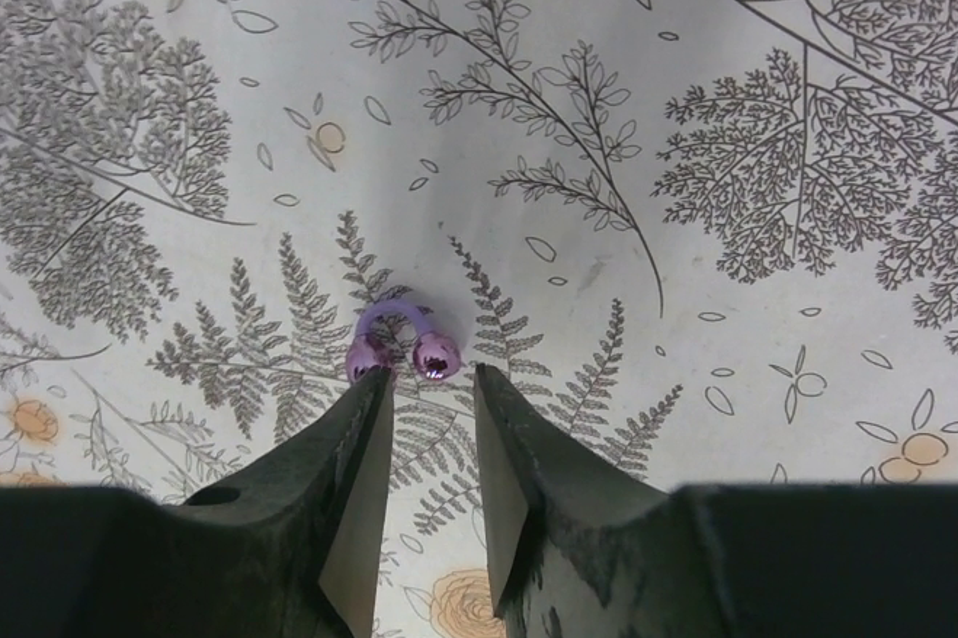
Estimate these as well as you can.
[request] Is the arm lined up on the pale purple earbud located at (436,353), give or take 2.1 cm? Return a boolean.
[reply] True
